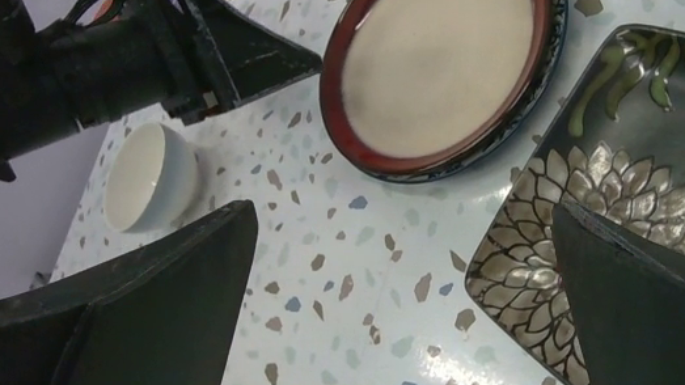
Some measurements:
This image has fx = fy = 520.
Question: Is the dark floral square plate near <681, 136> located at a straight-line distance greater than 0.1 m from the gripper's fingertips? Answer in JSON.
Answer: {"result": true}

Question: Please indicate whether the small white bowl near <152, 180> is to the right or left of the gripper jaws in the image. Answer in JSON.
Answer: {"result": "left"}

Question: Toward the small white bowl near <152, 180>: does the dark floral square plate near <681, 136> go closer to the camera or farther from the camera? Answer in JSON.
Answer: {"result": "farther"}

